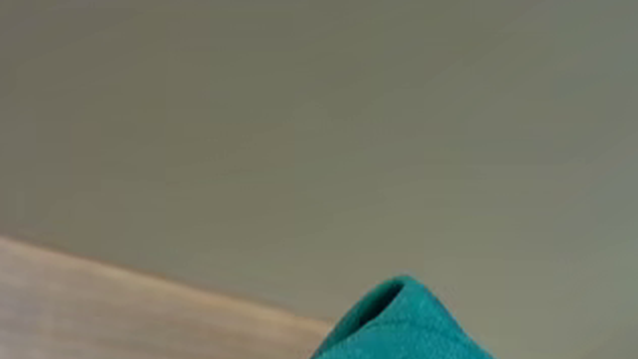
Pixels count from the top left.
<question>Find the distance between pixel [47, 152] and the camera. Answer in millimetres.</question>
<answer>657 millimetres</answer>
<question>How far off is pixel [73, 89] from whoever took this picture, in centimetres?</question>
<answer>61.4 centimetres</answer>
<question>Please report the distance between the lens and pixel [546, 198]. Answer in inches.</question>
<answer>25.6 inches</answer>
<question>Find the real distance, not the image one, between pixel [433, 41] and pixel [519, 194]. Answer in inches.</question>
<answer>7.6 inches</answer>
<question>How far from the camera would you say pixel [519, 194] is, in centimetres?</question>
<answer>65.2 centimetres</answer>
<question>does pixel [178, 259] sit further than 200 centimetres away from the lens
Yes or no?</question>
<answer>no</answer>
